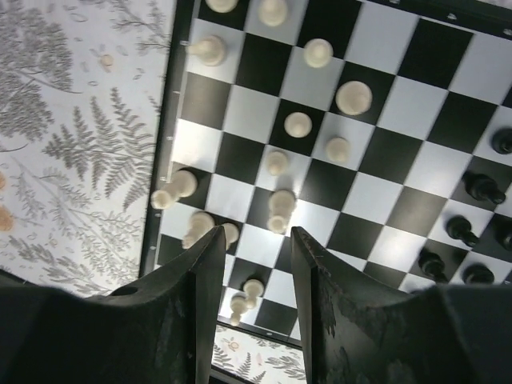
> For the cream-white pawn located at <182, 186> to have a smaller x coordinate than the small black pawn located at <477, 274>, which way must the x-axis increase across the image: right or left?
right
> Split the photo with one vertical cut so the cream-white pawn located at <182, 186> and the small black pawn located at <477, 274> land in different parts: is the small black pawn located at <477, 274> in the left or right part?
right
